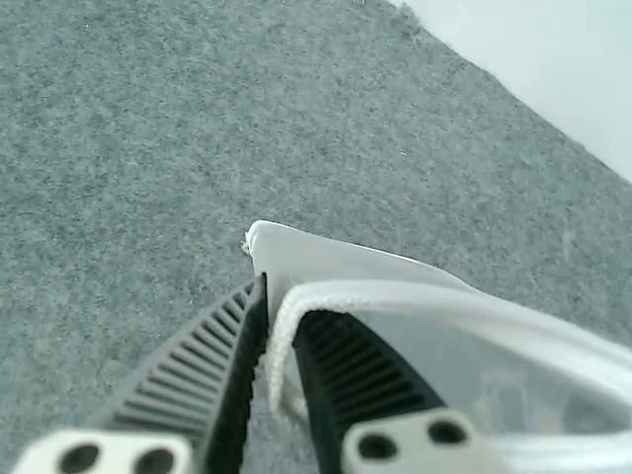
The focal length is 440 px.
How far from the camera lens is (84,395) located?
0.785 feet

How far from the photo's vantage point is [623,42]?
1.154ft

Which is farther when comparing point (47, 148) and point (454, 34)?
point (454, 34)

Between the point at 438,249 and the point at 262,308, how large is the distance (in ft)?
0.74

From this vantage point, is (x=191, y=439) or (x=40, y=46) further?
(x=40, y=46)

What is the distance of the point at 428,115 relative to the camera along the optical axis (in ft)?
1.24

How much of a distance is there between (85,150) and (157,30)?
0.12m

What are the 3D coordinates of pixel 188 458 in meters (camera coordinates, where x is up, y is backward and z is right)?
(-0.034, -0.070, -0.020)

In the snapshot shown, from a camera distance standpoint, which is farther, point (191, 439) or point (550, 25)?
point (550, 25)

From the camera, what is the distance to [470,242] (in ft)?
1.10

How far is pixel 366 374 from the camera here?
0.10 meters

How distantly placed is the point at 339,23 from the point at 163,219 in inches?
9.67

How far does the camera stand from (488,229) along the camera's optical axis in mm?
343

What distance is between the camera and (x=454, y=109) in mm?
388

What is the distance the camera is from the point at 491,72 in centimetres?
42.2

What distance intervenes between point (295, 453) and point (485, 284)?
17.5 cm

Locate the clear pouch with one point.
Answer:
[464,335]

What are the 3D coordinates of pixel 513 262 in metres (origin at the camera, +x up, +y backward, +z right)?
(-0.017, -0.335, 0.150)
